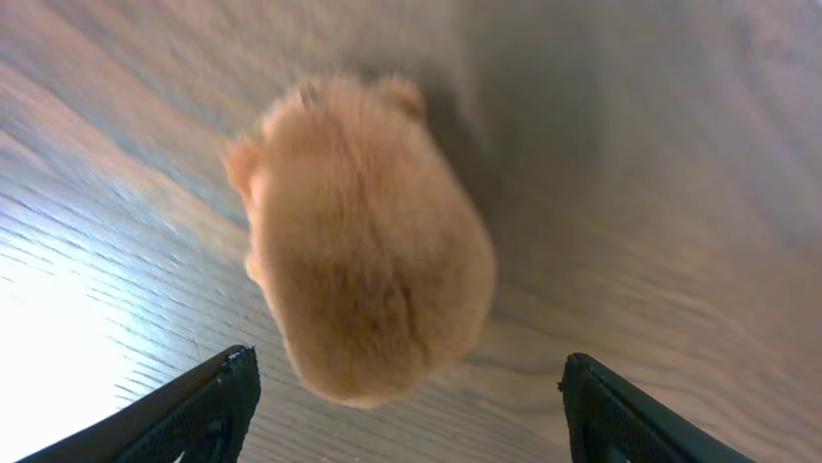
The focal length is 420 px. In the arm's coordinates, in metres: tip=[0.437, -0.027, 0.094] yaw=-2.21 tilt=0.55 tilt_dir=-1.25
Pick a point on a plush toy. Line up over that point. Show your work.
Plush toy: at (349, 243)
Going straight down, the gripper lands at: (333, 307)
Error right in the image ≈ -0.006 m (as if seen from straight overhead; perspective puts the point's pixel right of the landing spot)
Error up in the image ≈ 0.030 m
Image right, in the arm's axes = (cos(yaw), sin(yaw)) = (cos(-2.21), sin(-2.21)) = (-0.597, -0.803)
Image up, in the arm's axes = (-sin(yaw), cos(yaw)) = (0.803, -0.597)
Move = error right * image right + error up * image up = -0.006 * (-0.597, -0.803) + 0.030 * (0.803, -0.597) = (0.028, -0.013) m
Target = tip + move = (0.437, -0.027) + (0.028, -0.013) = (0.465, -0.040) m
Distance to move = sqrt(0.028^2 + (-0.013)^2) = 0.031 m
Lined up to begin with (within 0.02 m)? 0.031 >= 0.02, so no
